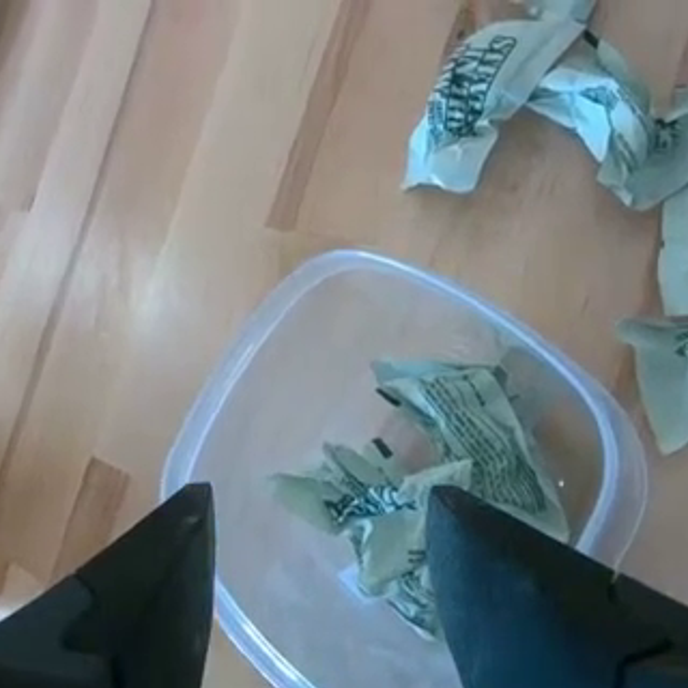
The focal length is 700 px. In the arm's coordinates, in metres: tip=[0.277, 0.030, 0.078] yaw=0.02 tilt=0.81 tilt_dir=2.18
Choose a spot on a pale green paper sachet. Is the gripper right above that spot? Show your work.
Pale green paper sachet: pixel (499, 63)
Spot straight below the gripper: (465, 549)
Offset right in the image ≈ 0.027 m
Offset up in the image ≈ 0.118 m
Image right, in the arm's axes = (cos(yaw), sin(yaw)) = (cos(0.02), sin(0.02)) = (1.000, 0.020)
Image up, in the arm's axes = (-sin(yaw), cos(yaw)) = (-0.020, 1.000)
Move = offset right × image right + offset up × image up = 0.027 × (1.000, 0.020) + 0.118 × (-0.020, 1.000) = (0.025, 0.119) m
Goal = tip + move = (0.277, 0.030) + (0.025, 0.119) = (0.302, 0.149) m
Length of the move = √(0.025² + 0.119²) = 0.122 m
Lined up (within 0.02 m)? 0.122 ≥ 0.02, so no
